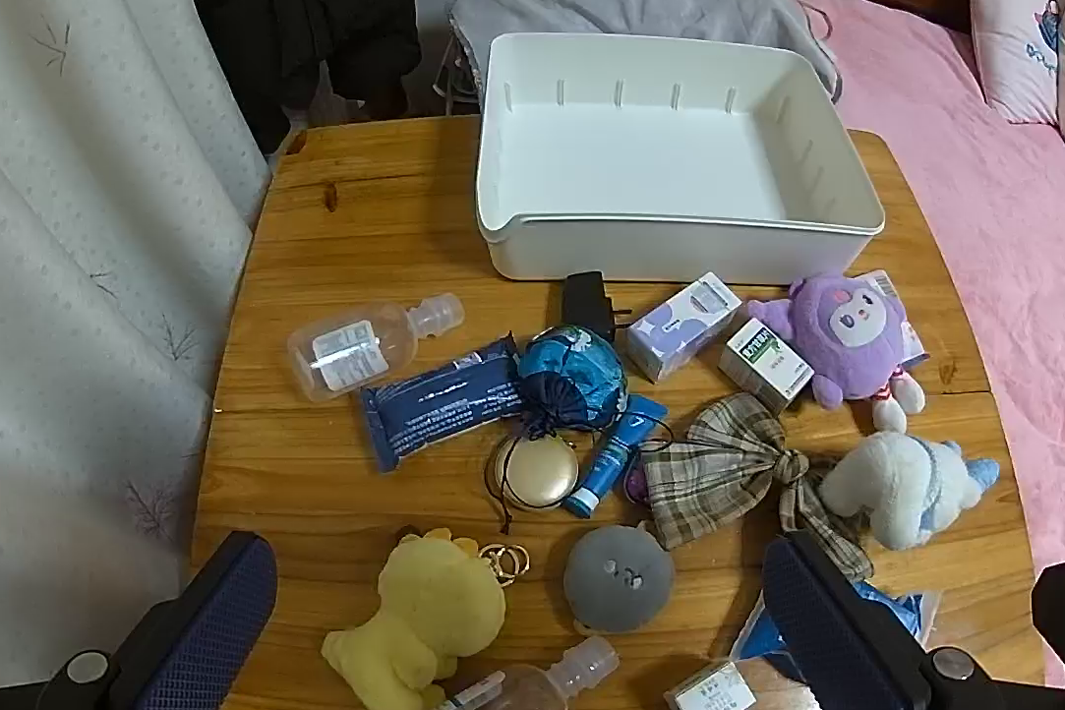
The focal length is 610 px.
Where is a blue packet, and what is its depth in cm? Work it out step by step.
Location: (427, 407)
Edges: (368, 433), (517, 377)
Apparent size = √((517 - 368)² + (433 - 377)²) = 159 px
True size ≈ 10.7 cm
Distance from the camera = focal length · true size / apparent size = 610 · 10.7 / 159 = 41.1 cm
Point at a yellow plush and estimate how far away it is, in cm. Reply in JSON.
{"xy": [443, 608], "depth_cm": 32.3}
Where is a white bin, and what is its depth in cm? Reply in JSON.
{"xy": [635, 159], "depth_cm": 53.3}
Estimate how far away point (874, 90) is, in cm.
74.9
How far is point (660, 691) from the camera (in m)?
0.329
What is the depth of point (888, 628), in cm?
7.1
